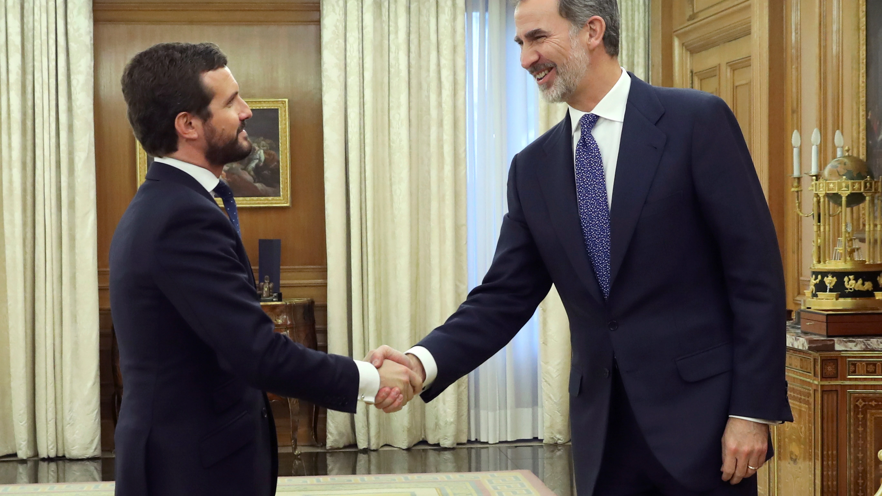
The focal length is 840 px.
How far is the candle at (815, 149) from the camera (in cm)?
359.4
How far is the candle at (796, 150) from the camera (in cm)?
366.2
